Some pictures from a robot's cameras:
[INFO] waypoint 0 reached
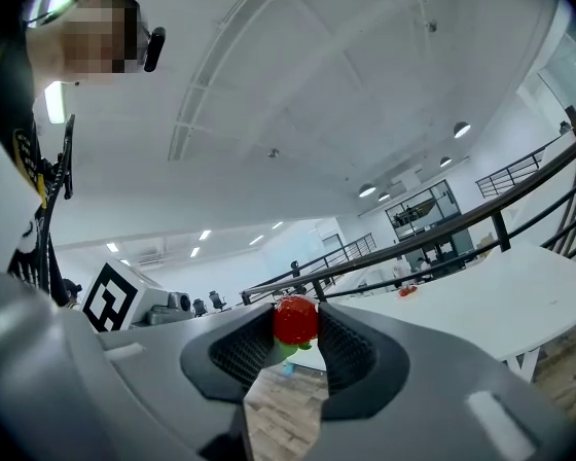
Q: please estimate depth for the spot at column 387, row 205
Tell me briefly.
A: The depth is 21.5 ft.
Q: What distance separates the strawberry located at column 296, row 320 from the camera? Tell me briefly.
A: Roughly 0.3 ft from the viewpoint.
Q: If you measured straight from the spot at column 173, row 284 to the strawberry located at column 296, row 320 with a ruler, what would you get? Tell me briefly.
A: Around 26.8 ft.
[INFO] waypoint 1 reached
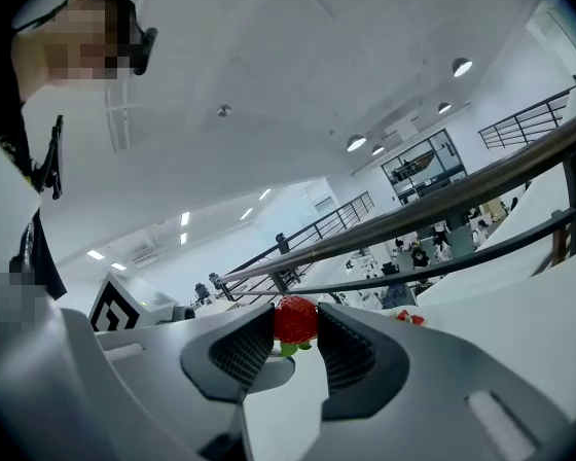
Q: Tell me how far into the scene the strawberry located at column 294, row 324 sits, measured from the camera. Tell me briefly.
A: Somewhere near 0.3 ft.
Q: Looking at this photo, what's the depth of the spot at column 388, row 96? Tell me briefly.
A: Its depth is about 11.2 ft.
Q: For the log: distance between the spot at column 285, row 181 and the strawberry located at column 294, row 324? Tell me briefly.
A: Roughly 11.6 ft.
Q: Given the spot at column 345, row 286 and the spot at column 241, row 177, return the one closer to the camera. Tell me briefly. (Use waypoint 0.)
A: The closer one is the spot at column 241, row 177.
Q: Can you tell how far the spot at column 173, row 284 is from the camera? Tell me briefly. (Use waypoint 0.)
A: About 19.6 ft.
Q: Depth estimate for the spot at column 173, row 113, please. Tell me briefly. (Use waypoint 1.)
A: Depth: 5.9 ft.
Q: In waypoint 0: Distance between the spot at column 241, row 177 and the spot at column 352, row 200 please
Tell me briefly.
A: Just about 16.8 ft.
